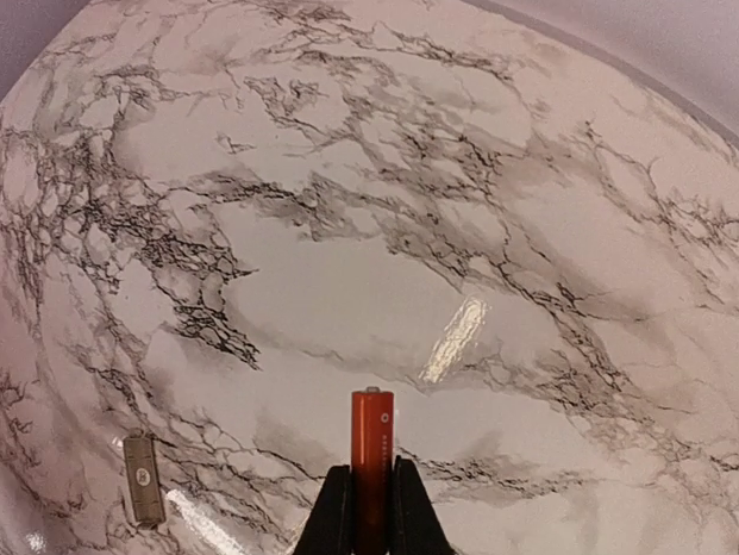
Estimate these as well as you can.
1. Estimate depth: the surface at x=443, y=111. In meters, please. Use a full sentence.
The estimated depth of the surface at x=443, y=111 from the camera is 0.256 m.
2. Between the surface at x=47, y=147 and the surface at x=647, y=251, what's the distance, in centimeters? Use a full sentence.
Measured point to point, the surface at x=47, y=147 and the surface at x=647, y=251 are 51.8 cm apart.
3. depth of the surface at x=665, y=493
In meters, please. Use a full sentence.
Measured from the camera, the surface at x=665, y=493 is 0.170 m away.
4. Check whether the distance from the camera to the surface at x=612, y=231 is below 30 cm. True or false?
True.
